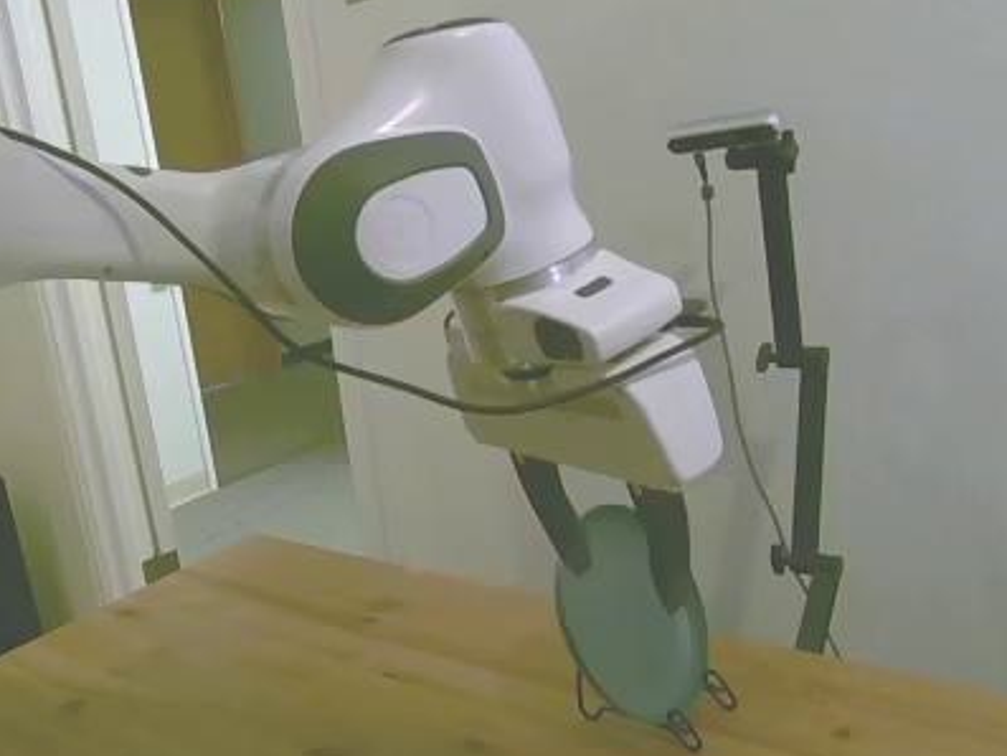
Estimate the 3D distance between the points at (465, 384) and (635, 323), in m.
0.172
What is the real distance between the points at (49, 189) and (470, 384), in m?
0.279
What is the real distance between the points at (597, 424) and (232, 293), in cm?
21.9
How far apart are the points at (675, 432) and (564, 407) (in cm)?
8.0
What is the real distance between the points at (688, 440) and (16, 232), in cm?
33.8
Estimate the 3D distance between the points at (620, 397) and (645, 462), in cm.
3.9
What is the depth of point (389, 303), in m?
0.474
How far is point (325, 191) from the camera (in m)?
0.456
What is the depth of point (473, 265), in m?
0.491
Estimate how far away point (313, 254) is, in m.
0.461
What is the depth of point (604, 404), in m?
0.533
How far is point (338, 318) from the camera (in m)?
0.486
